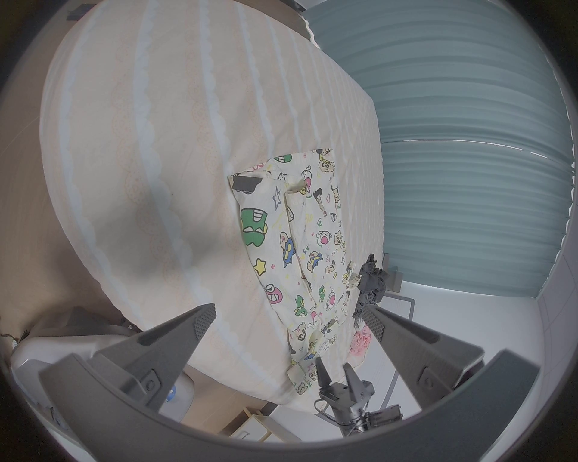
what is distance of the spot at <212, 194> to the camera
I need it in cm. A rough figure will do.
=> 15 centimetres.
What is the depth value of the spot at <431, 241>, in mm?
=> 1306 millimetres.
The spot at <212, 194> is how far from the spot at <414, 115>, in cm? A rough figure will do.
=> 164 centimetres.
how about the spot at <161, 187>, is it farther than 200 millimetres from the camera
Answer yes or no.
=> No.
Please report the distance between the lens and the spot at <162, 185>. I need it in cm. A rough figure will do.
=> 11 centimetres.
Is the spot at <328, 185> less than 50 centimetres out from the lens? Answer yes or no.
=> Yes.
